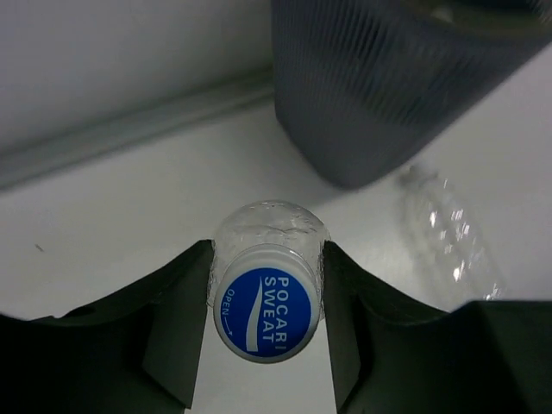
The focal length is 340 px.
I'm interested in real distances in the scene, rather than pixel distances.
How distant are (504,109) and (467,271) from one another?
27.1cm

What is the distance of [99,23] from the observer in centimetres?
37.2

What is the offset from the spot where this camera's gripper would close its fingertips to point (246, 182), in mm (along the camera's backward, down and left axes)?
(-311, -52, 38)

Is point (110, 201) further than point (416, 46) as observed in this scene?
Yes

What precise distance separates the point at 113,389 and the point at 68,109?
1.653 ft

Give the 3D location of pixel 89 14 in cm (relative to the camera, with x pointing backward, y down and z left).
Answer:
(-35.9, -20.7, 20.4)

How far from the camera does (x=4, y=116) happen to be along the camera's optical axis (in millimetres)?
430

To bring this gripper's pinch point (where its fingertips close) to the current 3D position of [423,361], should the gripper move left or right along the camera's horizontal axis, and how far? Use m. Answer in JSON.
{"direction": "right", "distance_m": 0.026}

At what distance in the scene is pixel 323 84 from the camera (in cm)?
29.9

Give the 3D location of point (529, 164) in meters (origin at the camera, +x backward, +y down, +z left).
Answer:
(-0.492, -0.063, -0.368)

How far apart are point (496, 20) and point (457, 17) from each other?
0.021 m

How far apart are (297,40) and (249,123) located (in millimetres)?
208

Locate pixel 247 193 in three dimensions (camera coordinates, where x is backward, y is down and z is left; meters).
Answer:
(-0.455, -0.018, 0.043)

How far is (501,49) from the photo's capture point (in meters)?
0.184

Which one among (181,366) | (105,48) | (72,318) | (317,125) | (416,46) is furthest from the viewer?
(105,48)

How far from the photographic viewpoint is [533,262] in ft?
1.466

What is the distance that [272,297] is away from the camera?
11.4cm

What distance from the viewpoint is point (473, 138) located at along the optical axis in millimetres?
501

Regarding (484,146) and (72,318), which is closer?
(72,318)

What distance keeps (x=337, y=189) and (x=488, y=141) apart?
246mm

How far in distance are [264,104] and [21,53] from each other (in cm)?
29.3

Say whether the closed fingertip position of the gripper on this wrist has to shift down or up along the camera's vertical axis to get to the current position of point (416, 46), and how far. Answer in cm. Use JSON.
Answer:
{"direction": "up", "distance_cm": 11.1}

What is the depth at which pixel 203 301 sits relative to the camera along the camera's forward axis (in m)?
0.126

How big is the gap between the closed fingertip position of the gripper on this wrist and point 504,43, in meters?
0.169

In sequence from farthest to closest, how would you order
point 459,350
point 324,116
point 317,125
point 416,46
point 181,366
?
point 317,125 → point 324,116 → point 416,46 → point 181,366 → point 459,350

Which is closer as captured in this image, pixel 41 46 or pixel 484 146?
pixel 41 46

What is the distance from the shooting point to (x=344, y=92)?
281mm
